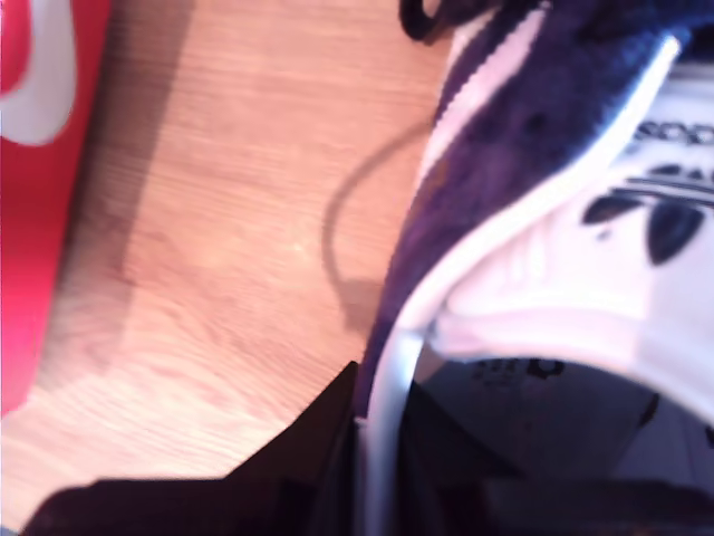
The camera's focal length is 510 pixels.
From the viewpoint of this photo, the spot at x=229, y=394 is 186 mm away.
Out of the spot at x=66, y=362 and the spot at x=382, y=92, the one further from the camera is the spot at x=66, y=362.
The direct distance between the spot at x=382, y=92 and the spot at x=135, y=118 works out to 84 mm.
